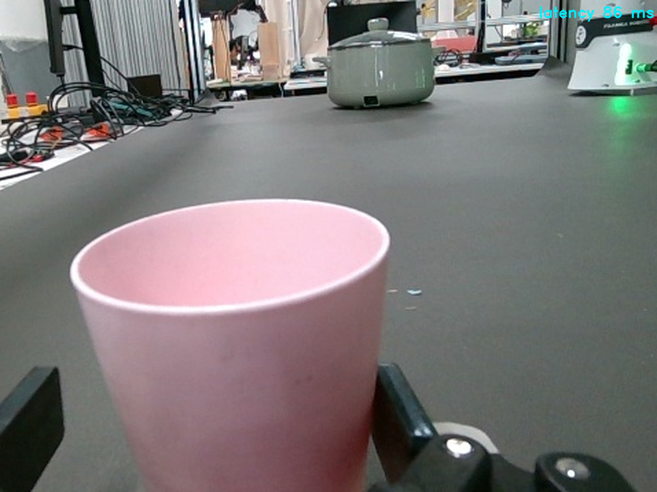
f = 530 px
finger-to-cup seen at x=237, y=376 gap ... 7.0 cm
